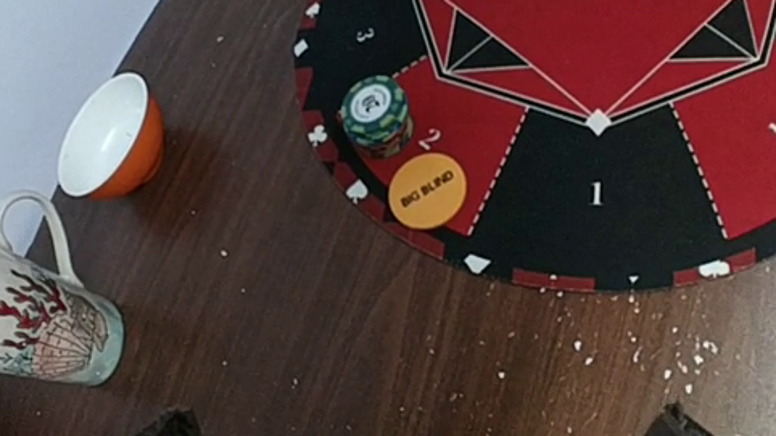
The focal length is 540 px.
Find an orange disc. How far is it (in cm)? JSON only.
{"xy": [429, 184], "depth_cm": 32.4}
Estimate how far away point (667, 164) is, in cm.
27.6
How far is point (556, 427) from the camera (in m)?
0.240
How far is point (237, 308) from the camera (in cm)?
34.0
